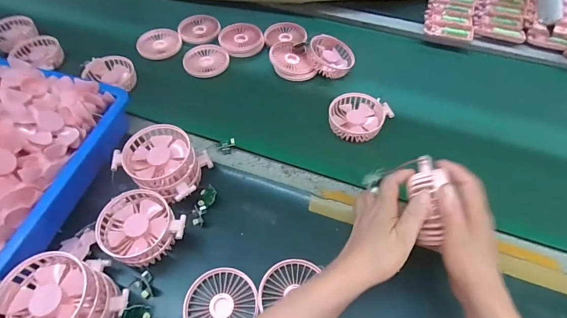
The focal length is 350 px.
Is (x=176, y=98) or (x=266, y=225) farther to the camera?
(x=176, y=98)

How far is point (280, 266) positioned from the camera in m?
0.438

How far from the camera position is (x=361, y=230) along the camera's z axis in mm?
358

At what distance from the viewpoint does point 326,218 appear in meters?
0.482

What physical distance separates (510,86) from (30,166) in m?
0.828

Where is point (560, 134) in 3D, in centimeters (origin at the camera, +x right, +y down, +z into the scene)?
(53.6, -4.8, 67.1)

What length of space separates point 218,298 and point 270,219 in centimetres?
12.4

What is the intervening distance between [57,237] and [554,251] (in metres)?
0.660

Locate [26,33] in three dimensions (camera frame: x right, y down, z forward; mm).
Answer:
(-546, -265, 731)

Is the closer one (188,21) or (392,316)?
(392,316)

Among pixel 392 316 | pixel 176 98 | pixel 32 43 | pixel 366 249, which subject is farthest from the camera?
pixel 32 43

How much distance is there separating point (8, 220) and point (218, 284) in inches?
10.42

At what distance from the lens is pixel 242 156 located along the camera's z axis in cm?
54.2

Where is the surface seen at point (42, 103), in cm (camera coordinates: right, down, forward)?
(-33.4, -7.7, 47.7)

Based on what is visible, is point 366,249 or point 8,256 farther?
point 8,256

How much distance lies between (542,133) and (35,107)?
0.873m

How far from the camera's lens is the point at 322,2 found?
0.791 meters

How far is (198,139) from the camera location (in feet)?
1.826

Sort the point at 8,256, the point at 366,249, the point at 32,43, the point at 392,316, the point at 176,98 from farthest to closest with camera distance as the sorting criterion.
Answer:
the point at 32,43, the point at 176,98, the point at 392,316, the point at 8,256, the point at 366,249

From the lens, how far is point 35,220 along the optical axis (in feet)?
1.384

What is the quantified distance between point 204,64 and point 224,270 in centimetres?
41.1

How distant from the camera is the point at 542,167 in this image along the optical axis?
0.560m

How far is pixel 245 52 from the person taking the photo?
27.68 inches
